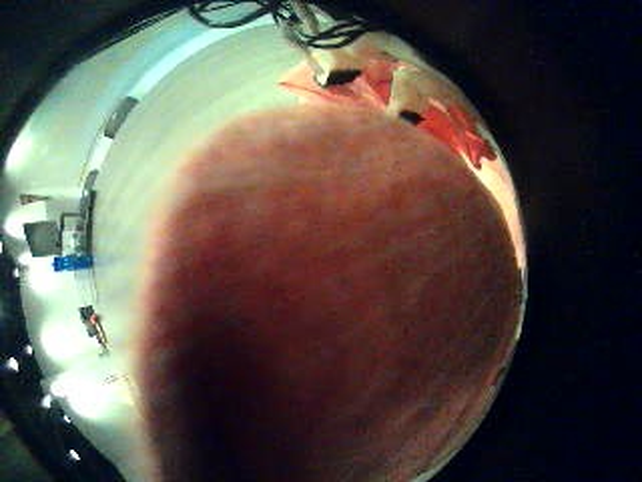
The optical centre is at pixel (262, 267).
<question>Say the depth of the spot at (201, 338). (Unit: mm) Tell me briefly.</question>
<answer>About 153 millimeters.</answer>
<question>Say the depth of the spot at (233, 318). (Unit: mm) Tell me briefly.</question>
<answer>About 131 millimeters.</answer>
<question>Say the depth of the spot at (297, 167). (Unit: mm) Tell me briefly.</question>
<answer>About 96 millimeters.</answer>
